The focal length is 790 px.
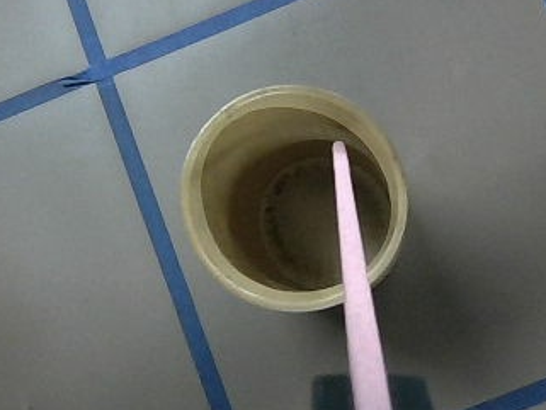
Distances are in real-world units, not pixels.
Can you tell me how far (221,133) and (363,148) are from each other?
0.190ft

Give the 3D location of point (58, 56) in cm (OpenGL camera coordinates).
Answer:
(-12.0, 8.3, -44.4)

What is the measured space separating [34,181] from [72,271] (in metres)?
0.05

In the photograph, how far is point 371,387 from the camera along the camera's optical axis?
0.15 meters

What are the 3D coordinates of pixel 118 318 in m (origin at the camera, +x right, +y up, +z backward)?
(-0.081, -0.059, -0.424)

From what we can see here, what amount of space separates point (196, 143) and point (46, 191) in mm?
174

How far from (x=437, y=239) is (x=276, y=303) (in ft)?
0.47

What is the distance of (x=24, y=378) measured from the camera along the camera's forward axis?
42.9 cm

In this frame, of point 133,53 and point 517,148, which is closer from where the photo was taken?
point 517,148

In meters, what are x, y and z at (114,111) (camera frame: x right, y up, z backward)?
(-0.087, 0.051, -0.436)

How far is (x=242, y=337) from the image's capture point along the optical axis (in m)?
0.41

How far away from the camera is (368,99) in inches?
16.24

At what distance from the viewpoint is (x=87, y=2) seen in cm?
44.4

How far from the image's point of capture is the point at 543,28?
400 mm

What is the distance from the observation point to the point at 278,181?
40.3 centimetres

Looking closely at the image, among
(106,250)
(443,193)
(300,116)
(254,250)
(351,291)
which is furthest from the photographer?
(106,250)

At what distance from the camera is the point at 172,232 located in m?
0.42

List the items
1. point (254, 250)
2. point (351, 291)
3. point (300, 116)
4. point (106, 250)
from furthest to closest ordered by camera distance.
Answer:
point (106, 250) > point (254, 250) > point (300, 116) > point (351, 291)

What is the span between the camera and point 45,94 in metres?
0.44

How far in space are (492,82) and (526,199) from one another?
63 mm

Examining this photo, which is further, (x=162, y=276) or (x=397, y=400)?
(x=162, y=276)

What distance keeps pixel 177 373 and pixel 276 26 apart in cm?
19.0

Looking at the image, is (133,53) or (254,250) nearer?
(254,250)
